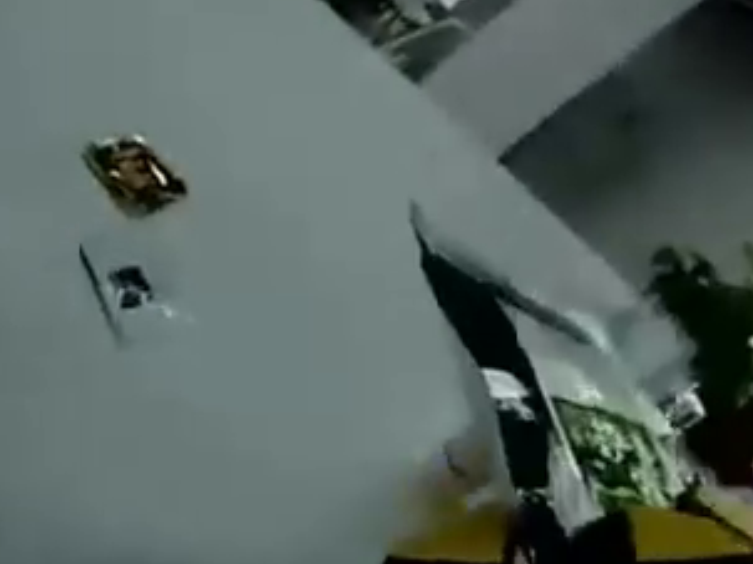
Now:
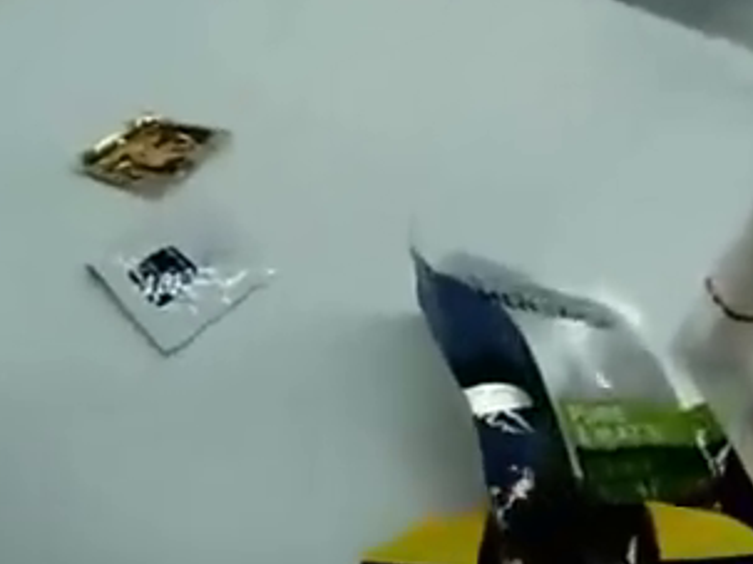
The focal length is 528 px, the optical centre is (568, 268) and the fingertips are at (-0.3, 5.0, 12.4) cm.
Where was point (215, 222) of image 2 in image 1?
[170, 263]
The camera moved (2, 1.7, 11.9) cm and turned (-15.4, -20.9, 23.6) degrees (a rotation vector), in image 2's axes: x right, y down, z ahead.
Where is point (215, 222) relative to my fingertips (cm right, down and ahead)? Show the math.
Match in image 1: (170, 263)
Lens distortion: too large to triangulate
Estimated depth ~ 18.1 cm
Right of the camera ~ -14.5 cm
Down from the camera ~ -1.9 cm
Offset = (right, down, depth) - fingertips = (-14.5, -1.9, 18.1) - (-0.3, 5.0, 12.4) = (-14.2, -6.9, 5.7) cm
If I closed now, would that point be between the fingertips? no
